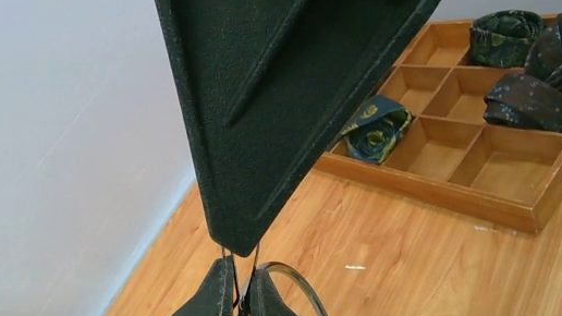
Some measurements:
From the wrist camera view, how far is the wooden compartment tray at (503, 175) from the fingertips? Roughly is fine.
Answer:
The gap between the jaw tips and the wooden compartment tray is about 44 cm.
